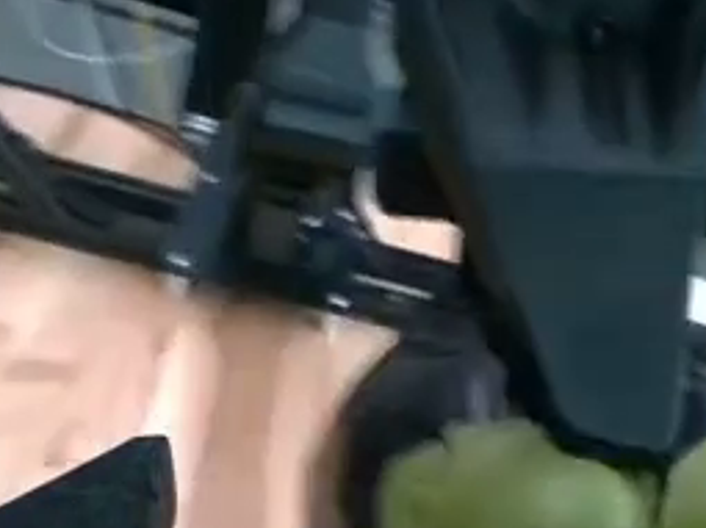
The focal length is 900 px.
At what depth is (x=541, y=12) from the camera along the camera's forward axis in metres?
0.122

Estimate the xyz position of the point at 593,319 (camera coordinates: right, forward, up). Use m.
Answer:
(0.030, 0.108, -0.007)

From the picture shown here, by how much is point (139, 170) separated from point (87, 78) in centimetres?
14.6

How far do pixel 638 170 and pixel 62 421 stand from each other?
0.424m

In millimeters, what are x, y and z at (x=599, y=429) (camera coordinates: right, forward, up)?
(29, 103, -19)

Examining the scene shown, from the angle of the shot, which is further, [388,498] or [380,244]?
[380,244]

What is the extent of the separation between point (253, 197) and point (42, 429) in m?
0.198

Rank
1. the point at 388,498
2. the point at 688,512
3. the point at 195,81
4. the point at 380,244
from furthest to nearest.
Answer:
the point at 195,81
the point at 380,244
the point at 388,498
the point at 688,512

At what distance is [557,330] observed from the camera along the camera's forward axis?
0.355 ft

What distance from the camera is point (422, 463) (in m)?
0.114

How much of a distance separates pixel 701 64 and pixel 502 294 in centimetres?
4.1

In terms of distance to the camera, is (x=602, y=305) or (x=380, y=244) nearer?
(x=602, y=305)

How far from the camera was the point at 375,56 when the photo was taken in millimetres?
529

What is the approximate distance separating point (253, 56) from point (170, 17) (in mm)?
89

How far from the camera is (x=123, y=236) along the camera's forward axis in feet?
1.949

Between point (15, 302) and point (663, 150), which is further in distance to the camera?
point (15, 302)

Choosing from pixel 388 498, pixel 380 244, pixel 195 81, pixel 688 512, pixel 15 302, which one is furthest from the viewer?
pixel 195 81

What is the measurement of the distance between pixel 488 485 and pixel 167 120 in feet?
2.238

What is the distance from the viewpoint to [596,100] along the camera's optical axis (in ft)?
0.389

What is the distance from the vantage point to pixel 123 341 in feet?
1.771

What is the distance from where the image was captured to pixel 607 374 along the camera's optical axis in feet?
0.346

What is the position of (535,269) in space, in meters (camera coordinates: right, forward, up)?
(0.023, 0.112, -0.001)

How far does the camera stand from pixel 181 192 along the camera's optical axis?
0.649 m
